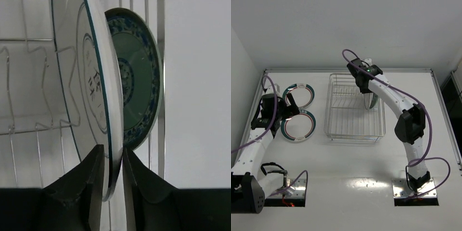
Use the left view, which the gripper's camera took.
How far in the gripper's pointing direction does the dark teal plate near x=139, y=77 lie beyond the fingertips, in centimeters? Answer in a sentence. The dark teal plate near x=139, y=77 lies ahead of the gripper tips, along the gripper axis, by 7.2 centimeters.
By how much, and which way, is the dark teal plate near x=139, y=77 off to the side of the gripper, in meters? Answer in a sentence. Laterally, the dark teal plate near x=139, y=77 lies away from the gripper tips by 0.024 meters right.
